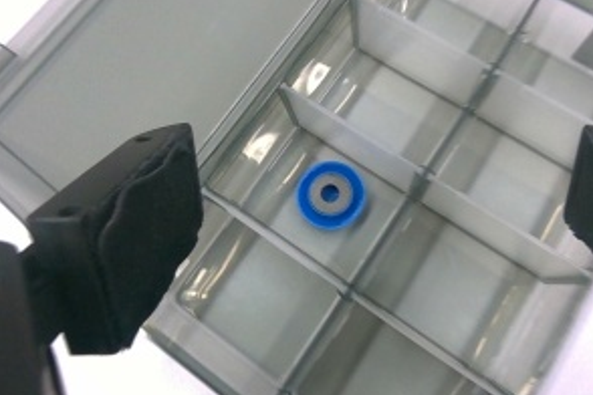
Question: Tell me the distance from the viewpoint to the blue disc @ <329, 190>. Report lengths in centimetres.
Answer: 19.3 centimetres

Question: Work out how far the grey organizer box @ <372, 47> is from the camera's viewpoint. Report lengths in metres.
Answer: 0.205 metres

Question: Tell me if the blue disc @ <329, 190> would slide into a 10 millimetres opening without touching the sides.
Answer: No

